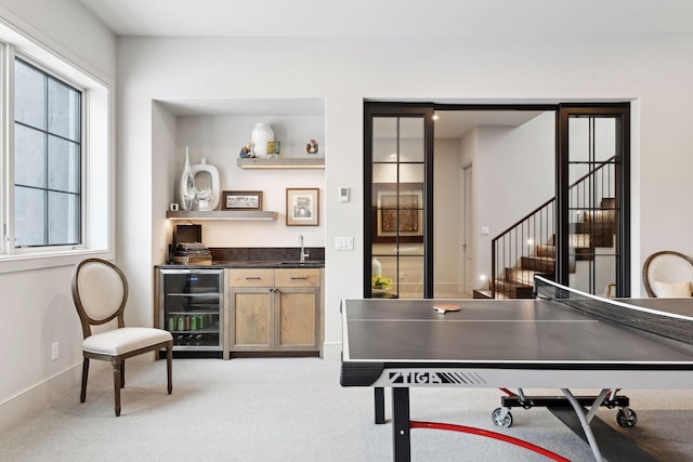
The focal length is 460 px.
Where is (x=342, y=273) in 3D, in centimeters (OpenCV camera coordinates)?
(-3, 39, 417)

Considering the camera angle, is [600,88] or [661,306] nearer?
[661,306]

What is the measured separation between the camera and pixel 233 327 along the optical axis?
13.8 feet

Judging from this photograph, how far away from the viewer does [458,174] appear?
317 inches

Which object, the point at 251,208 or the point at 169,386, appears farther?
the point at 251,208

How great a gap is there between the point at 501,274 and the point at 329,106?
4.41 meters

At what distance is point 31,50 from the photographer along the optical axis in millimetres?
3086

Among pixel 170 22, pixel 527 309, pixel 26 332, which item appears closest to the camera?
pixel 527 309

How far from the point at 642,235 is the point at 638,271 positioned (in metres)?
0.33

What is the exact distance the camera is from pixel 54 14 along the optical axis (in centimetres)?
323

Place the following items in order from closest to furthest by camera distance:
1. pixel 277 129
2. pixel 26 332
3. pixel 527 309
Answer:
pixel 527 309
pixel 26 332
pixel 277 129

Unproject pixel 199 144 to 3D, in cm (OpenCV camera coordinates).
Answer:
(-155, -91, 480)

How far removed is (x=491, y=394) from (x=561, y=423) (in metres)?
0.59

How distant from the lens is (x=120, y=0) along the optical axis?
348cm

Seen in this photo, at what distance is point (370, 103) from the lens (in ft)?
13.9

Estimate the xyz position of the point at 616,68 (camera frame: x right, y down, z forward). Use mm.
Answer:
(2454, -1475, 4137)

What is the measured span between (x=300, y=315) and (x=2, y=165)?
2.51 meters

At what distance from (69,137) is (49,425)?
223cm

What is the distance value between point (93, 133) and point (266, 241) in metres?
1.88

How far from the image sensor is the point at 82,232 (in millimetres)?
3896

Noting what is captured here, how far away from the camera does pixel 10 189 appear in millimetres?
2912

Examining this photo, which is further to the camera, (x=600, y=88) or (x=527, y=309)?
(x=600, y=88)

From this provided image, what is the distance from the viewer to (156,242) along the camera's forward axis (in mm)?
4219
